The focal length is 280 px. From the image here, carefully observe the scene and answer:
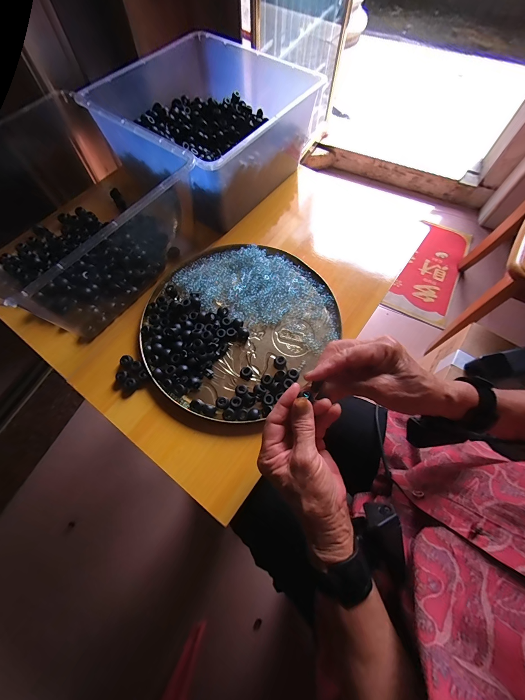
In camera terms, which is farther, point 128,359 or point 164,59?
point 164,59

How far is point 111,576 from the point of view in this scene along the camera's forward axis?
3.027 ft

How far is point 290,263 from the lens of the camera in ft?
1.549

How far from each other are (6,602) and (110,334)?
89.0cm

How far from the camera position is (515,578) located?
0.210 metres

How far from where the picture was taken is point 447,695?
187 mm

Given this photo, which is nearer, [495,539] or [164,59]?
[495,539]

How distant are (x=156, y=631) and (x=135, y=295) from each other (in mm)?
1057

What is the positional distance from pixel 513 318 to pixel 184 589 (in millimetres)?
1505

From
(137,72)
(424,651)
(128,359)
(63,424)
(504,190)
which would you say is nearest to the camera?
(424,651)

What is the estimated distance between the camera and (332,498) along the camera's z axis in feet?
0.843

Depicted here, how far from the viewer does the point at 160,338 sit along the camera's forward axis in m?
0.410

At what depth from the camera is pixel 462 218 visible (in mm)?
1249

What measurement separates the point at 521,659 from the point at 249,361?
347 millimetres

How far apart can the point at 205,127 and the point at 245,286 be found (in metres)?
0.365

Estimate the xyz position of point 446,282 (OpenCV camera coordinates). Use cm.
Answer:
(71.2, -26.2, 109.1)

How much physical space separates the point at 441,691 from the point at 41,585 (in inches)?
42.91

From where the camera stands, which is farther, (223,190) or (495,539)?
(223,190)

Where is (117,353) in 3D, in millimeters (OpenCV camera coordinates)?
(-215, 5, 419)

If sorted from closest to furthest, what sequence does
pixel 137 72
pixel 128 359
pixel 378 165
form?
pixel 128 359
pixel 137 72
pixel 378 165

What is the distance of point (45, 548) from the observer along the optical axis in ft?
2.901

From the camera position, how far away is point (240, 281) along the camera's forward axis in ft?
1.488

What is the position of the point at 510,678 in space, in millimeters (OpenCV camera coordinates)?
(155, 206, 176)
